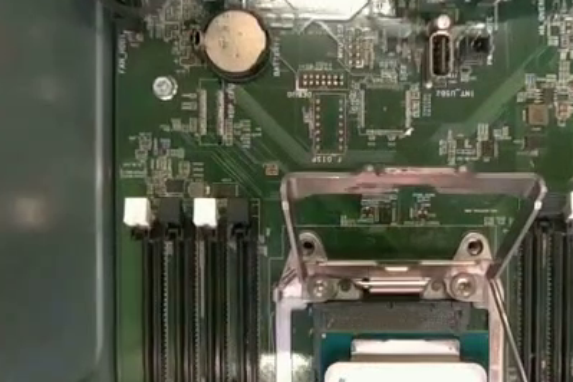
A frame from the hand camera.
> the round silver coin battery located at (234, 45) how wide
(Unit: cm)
2.3 centimetres
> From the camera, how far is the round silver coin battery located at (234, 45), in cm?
18.2 centimetres
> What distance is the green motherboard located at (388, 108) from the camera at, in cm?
19.1 centimetres
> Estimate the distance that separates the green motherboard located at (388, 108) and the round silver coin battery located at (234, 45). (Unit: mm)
54 millimetres
